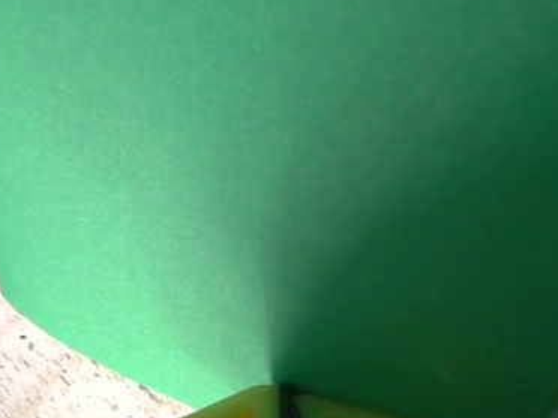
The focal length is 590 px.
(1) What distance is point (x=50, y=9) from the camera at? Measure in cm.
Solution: 7.2 cm
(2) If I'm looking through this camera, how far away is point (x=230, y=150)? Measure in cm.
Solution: 6.8 cm
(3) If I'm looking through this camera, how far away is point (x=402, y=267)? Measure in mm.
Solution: 63 mm
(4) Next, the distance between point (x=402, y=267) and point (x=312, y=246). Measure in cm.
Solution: 1.1 cm
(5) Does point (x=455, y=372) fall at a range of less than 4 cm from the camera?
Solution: No
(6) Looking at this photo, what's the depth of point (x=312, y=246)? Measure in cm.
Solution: 6.9 cm
